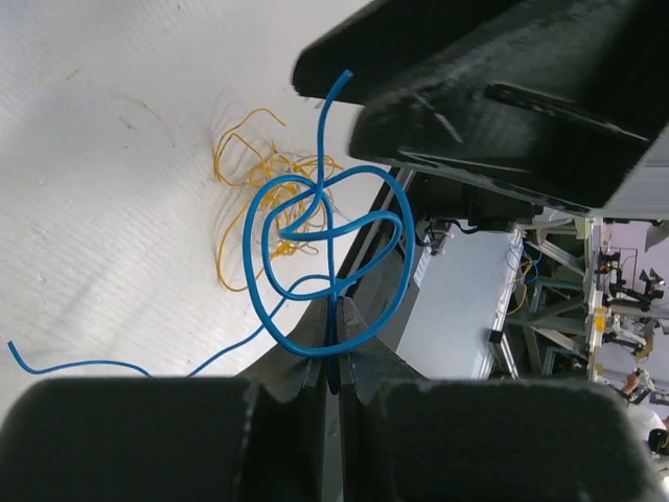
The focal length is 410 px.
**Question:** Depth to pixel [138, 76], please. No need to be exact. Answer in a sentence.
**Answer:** The distance between the lens and pixel [138, 76] is 10 inches.

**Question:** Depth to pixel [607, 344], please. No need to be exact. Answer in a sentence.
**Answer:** The distance between the lens and pixel [607, 344] is 151 inches.

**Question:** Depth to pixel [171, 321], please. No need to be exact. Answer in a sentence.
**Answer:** The distance between the lens and pixel [171, 321] is 11 inches.

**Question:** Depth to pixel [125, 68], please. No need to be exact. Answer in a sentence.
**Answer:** The distance between the lens and pixel [125, 68] is 9 inches.

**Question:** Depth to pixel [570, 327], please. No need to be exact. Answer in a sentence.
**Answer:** The distance between the lens and pixel [570, 327] is 149 inches.

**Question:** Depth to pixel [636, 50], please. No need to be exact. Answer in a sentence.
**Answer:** The distance between the lens and pixel [636, 50] is 4 inches.

